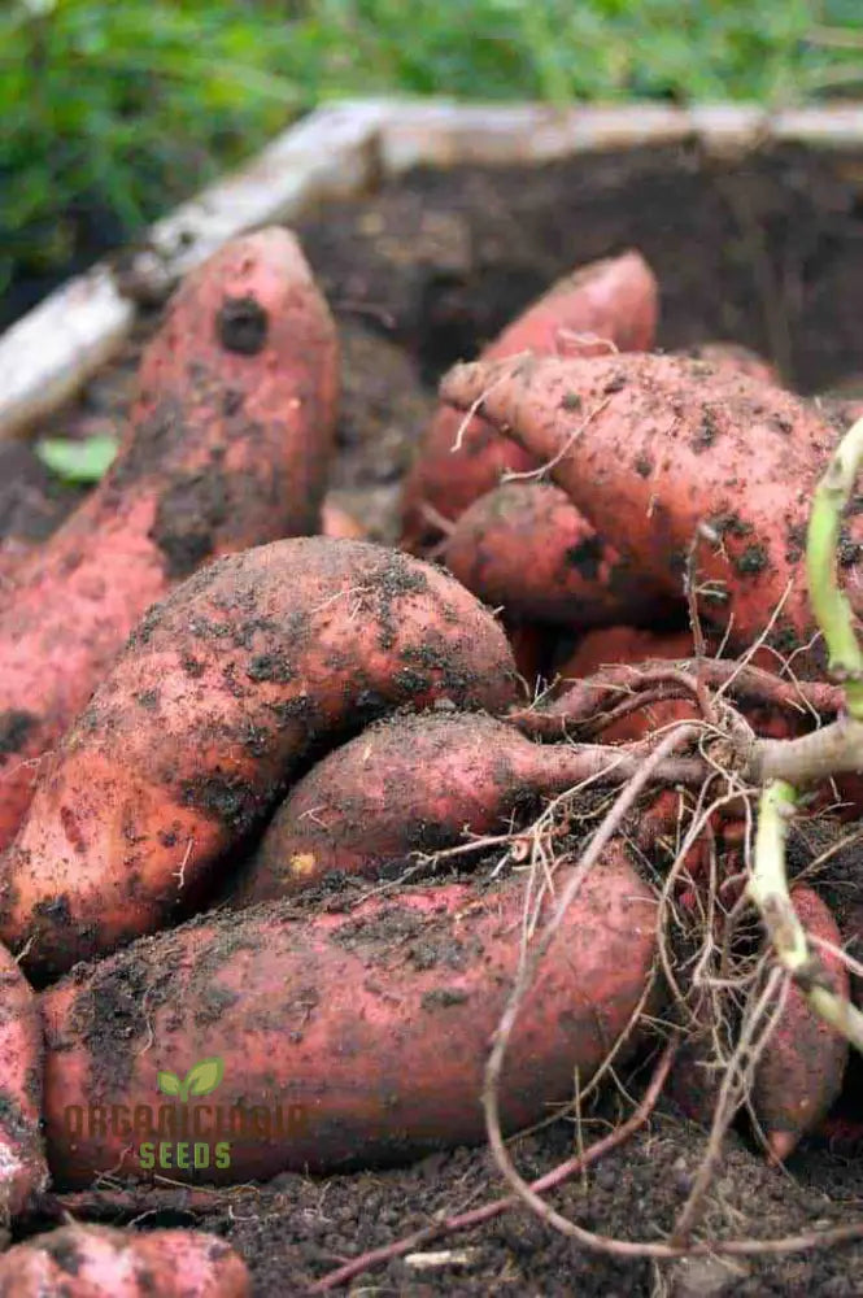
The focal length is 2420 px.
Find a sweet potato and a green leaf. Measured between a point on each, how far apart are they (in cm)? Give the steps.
Sweet potato: at (338, 1028), depth ≈ 69.6 cm
Green leaf: at (78, 457), depth ≈ 105.2 cm
Gap across the image ≈ 23.0 cm
Depth gap = 105.2 − 69.6 = 35.6 cm
Straight-line distance = √(gap across the image² + depth gap²) = √(23.0² + 35.6²) = 42.4 cm
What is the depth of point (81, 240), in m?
1.378
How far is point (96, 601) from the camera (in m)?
0.858
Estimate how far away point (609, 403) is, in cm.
82.2
